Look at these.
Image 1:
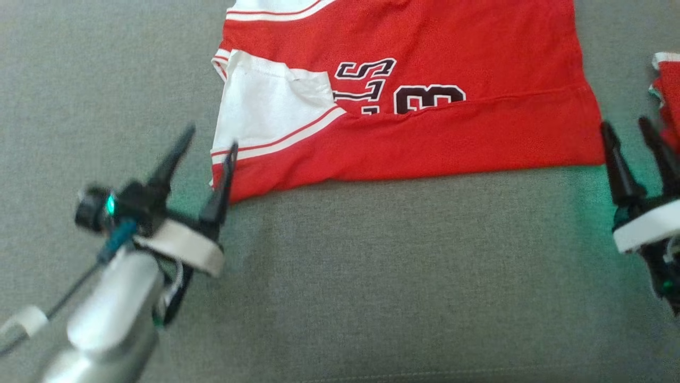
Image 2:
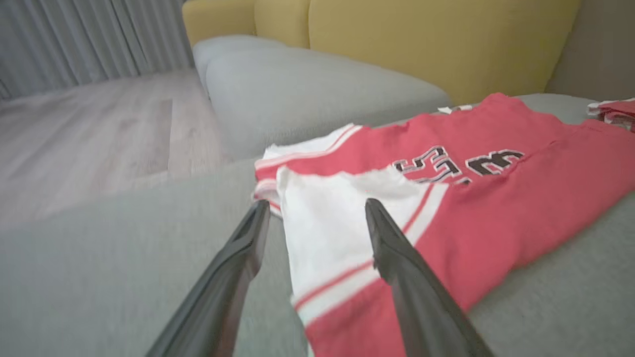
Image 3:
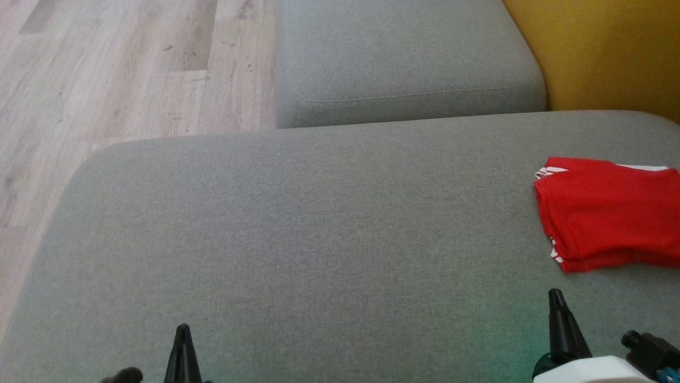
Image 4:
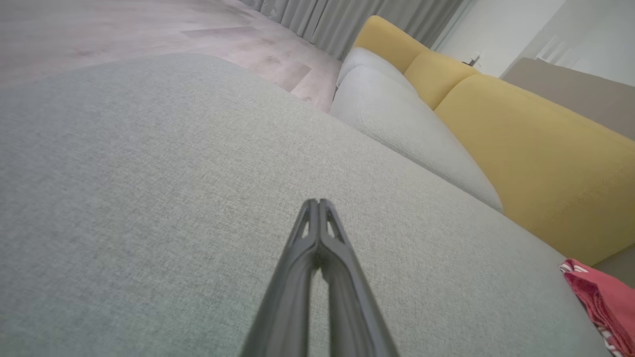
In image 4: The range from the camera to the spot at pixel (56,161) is 5.9 in.
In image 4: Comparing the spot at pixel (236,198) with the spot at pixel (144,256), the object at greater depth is the spot at pixel (236,198).
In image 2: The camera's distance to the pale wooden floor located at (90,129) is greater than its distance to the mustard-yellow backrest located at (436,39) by 29.9 in.
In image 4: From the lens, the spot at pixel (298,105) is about 15.5 in away.
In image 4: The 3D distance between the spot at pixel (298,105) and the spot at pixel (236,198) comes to 9.9 in.
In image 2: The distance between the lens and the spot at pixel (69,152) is 47.1 in.
